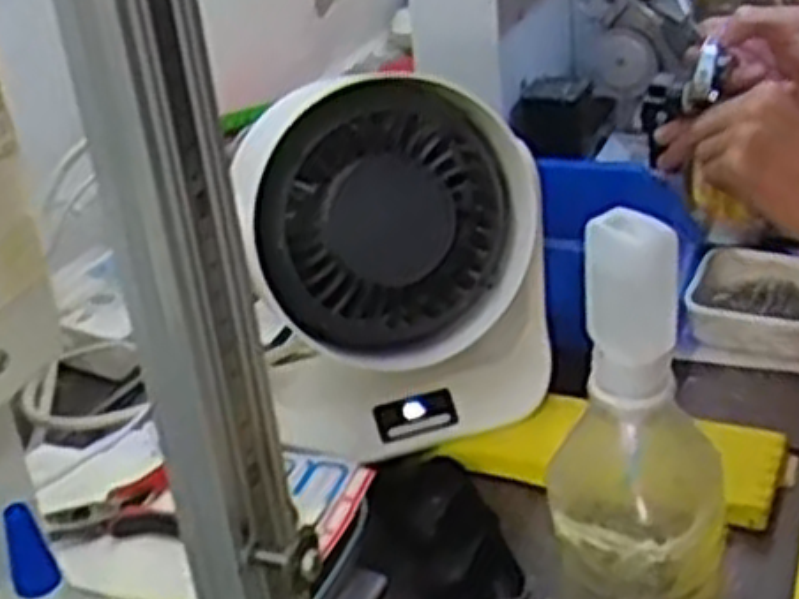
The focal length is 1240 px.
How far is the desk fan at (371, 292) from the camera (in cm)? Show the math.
Opposite edges: (388, 73), (388, 460)
Actual size ≈ 20.2 cm
Size in the image = 460 − 73 = 387 px
Distance = focal length × actual size ÷ size in the image = 1240 × 20.2 ÷ 387 = 64.7 cm
